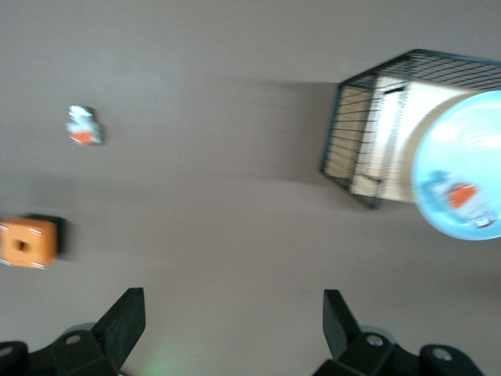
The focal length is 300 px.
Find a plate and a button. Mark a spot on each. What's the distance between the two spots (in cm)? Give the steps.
Plate: at (450, 153), depth ≈ 38.1 cm
Button: at (462, 196), depth ≈ 38.4 cm
Difference in the image plane ≈ 5.7 cm
Depth difference = 38.4 − 38.1 = 0.3 cm
Distance = √(difference in the image plane² + depth difference²) = √(5.7² + 0.3²) = 5.7 cm
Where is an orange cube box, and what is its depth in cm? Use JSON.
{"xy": [27, 244], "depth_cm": 53.5}
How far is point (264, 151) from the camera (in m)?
0.543
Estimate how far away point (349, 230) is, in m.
0.571
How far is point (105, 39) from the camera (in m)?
0.507
